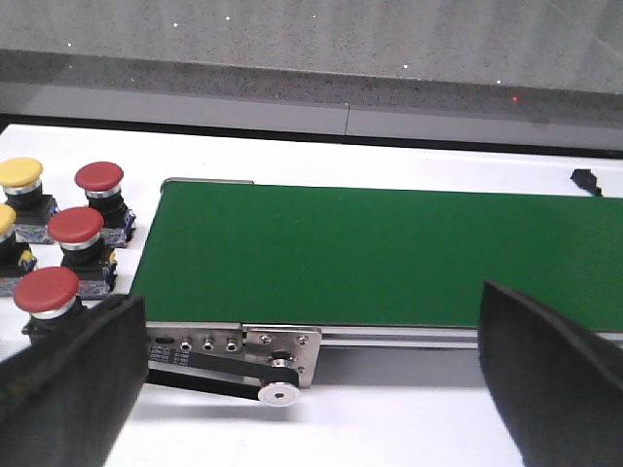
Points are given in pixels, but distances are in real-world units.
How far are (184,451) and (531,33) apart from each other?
0.702 metres

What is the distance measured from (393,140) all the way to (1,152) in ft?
1.499

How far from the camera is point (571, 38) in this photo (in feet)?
2.296

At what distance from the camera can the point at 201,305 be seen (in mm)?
314

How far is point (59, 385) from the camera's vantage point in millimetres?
69

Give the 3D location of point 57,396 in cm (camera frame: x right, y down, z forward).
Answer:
(-3.6, 2.6, 6.9)

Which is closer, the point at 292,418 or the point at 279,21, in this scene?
the point at 292,418

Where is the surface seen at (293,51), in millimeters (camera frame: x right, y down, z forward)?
(-23, -195, 581)

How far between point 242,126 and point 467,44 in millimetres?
323

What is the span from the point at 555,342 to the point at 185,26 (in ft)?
2.062

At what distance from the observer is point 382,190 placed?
428 mm

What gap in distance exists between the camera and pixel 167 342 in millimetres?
303

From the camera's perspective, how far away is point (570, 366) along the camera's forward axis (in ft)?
0.248

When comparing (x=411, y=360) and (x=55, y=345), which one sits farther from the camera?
(x=411, y=360)

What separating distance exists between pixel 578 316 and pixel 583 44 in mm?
510

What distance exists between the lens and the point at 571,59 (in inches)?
24.96

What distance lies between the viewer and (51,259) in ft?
1.391

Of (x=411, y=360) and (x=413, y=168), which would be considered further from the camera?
(x=413, y=168)

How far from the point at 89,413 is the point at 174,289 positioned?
254 millimetres

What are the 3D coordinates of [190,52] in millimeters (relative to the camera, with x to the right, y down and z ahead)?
(-141, -184, 553)

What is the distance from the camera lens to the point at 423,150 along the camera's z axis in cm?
61.0

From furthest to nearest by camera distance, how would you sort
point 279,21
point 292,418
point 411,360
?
point 279,21, point 411,360, point 292,418

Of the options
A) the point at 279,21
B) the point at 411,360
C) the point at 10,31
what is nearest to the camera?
the point at 411,360
